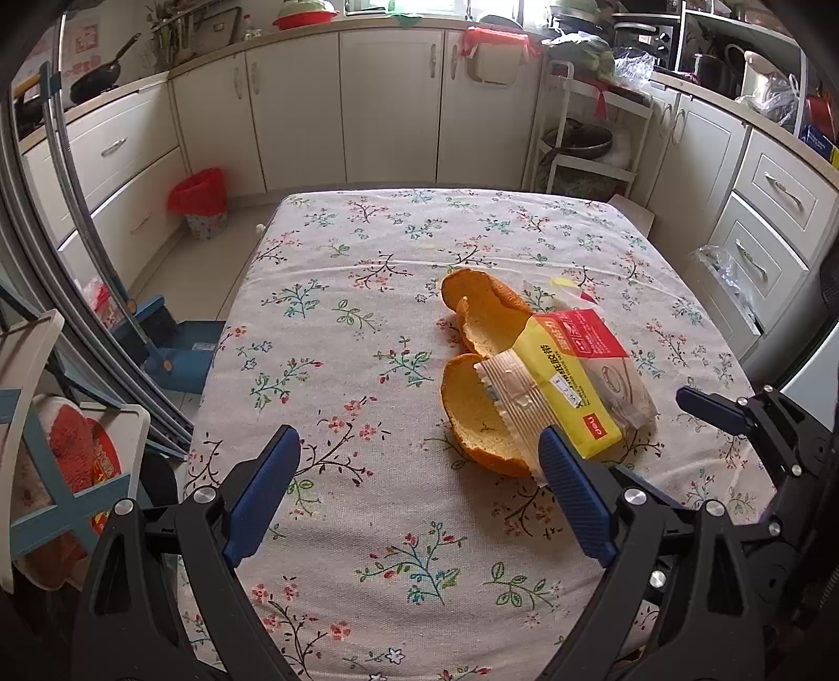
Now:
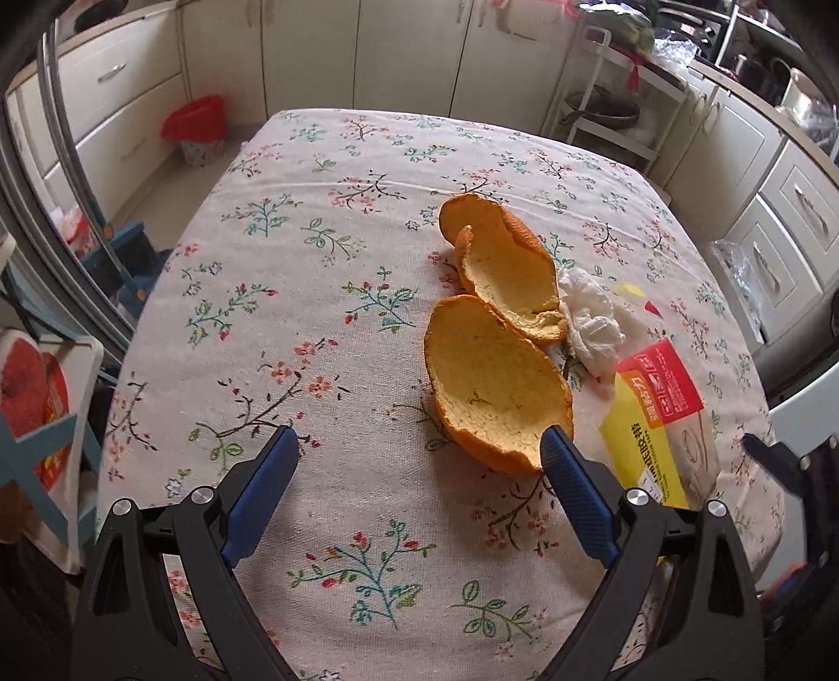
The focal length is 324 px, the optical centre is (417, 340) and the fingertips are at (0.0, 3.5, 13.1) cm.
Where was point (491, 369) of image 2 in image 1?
[493, 405]
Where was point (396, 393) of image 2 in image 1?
[425, 431]
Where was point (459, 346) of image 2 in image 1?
[467, 391]
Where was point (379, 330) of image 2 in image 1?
[407, 386]
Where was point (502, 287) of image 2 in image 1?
[496, 341]
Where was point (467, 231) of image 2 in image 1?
[464, 302]
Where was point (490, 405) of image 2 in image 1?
[496, 431]
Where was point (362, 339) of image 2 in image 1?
[394, 394]
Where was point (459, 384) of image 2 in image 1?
[470, 419]
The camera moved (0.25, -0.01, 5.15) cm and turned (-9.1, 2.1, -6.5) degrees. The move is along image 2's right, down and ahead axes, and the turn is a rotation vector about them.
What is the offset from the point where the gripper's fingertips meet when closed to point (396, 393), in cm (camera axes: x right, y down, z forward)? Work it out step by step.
Same point in image 1: (425, 431)
Lens distortion: too large to triangulate
Depth by eye ≈ 14.2 cm
Right of the camera = (x - centre x) · depth / focal length = (396 - 417) · 14.2 / 324 = -0.9 cm
Down from the camera = (y - centre y) · depth / focal length = (393 - 340) · 14.2 / 324 = 2.3 cm
From the fingertips = (right, down, depth) - fingertips = (-0.9, 2.3, 14.2) - (0.0, 3.5, 13.1) = (-0.9, -1.2, 1.1) cm
Between the fingers? maybe
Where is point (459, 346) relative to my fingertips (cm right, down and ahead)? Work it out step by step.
Same point in image 1: (467, 391)
Lens distortion: small
Without the rotation = (467, 391) rotated by (9.1, -2.1, 6.5) degrees = (451, 344)
Disparity in x = 451 - 459 = -8 px, too small to triangulate
Depth by eye ≈ 13.9 cm
Right of the camera = (x - centre x) · depth / focal length = (459 - 417) · 13.9 / 324 = 1.8 cm
Down from the camera = (y - centre y) · depth / focal length = (346 - 340) · 13.9 / 324 = 0.3 cm
From the fingertips = (right, down, depth) - fingertips = (1.8, 0.3, 13.9) - (0.0, 3.5, 13.1) = (1.8, -3.2, 0.8) cm
Between the fingers? no
